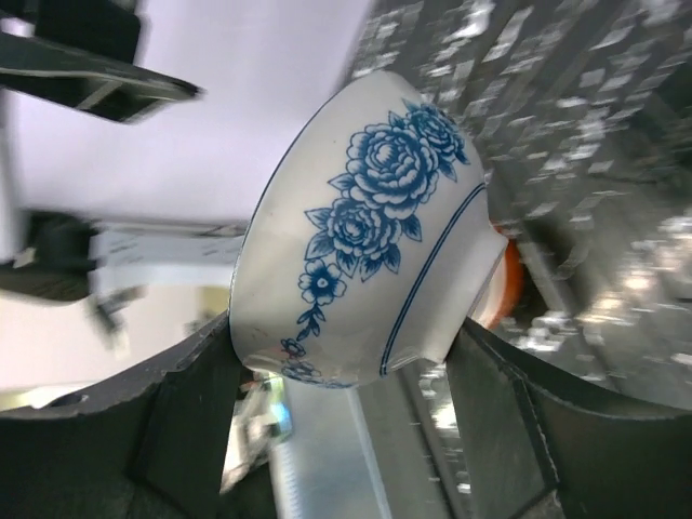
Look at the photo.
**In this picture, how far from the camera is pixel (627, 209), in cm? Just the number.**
29.2

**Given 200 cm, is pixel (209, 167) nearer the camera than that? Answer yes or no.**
yes

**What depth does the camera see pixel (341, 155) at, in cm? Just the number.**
10.8

